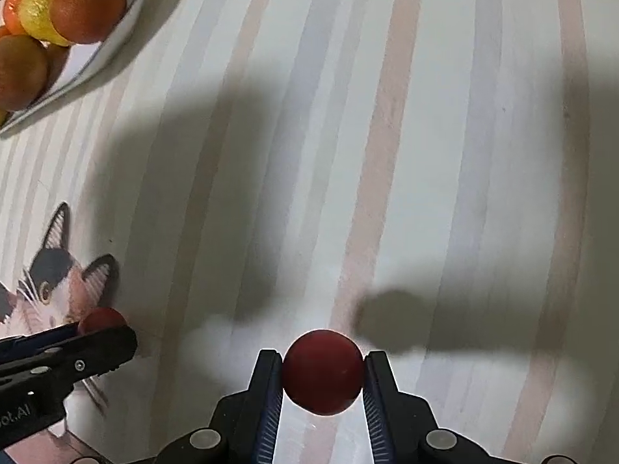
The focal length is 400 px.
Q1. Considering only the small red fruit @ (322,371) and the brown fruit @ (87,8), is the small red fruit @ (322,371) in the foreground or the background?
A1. The foreground

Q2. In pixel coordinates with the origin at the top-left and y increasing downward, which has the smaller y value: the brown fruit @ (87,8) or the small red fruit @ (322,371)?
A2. The brown fruit

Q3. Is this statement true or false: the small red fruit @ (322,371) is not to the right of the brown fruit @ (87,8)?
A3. False

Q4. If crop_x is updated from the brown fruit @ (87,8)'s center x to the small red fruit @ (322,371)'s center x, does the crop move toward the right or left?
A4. Right

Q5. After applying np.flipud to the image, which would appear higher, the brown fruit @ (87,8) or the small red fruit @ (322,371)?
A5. The small red fruit

